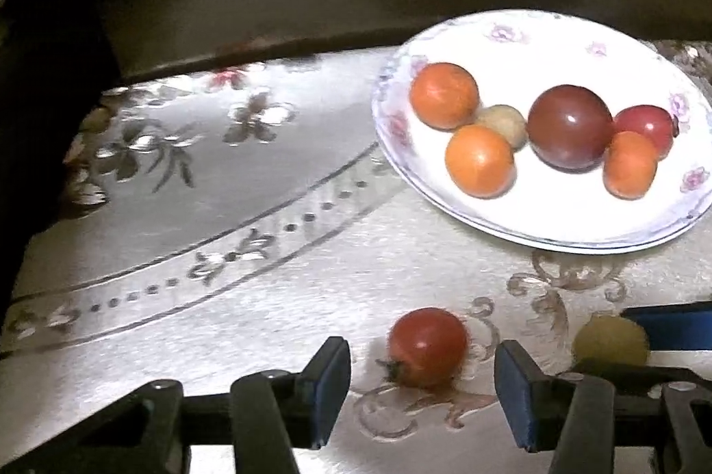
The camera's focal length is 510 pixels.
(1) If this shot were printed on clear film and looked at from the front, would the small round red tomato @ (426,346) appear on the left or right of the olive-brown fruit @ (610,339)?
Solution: left
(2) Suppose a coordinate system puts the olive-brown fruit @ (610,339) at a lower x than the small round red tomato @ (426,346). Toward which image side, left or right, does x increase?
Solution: left
